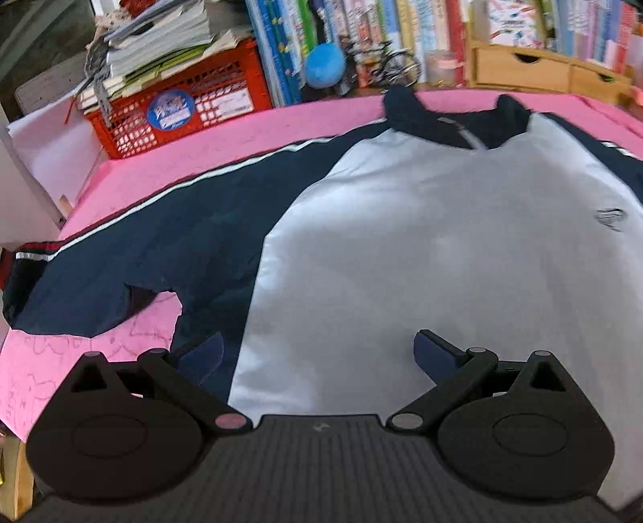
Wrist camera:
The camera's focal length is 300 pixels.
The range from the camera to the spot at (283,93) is 44.4 centimetres.
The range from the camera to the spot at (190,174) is 34.7 centimetres.
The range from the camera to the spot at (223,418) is 6.0 centimetres.
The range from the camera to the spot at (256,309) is 17.7 centimetres.
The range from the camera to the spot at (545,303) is 13.4 centimetres.
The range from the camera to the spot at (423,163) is 23.6 centimetres.
